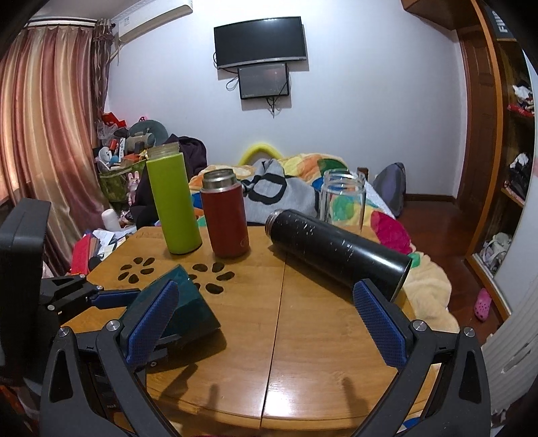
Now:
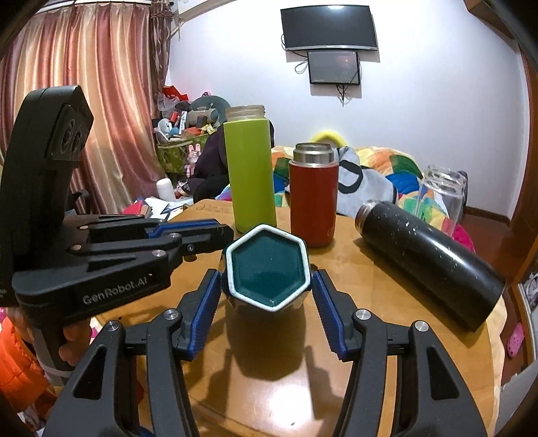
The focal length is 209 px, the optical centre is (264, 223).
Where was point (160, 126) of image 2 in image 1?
[101, 155]
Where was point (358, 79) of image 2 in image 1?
[287, 90]
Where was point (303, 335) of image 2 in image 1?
[223, 328]
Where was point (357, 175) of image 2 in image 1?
[280, 186]
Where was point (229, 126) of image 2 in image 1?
[150, 164]
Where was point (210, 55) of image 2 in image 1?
[147, 79]
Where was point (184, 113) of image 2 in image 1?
[122, 140]
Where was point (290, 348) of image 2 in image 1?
[214, 338]
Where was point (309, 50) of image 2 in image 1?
[240, 66]
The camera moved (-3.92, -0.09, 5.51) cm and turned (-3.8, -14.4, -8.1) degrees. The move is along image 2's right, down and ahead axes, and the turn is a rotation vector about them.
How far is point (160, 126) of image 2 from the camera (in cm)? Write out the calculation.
Match in image 1: (101, 155)
Lens distortion: too large to triangulate
Estimated depth ≈ 175.6 cm
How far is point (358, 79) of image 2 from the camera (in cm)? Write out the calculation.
Match in image 1: (287, 90)
Lens distortion: too large to triangulate
Estimated depth ≈ 118.9 cm
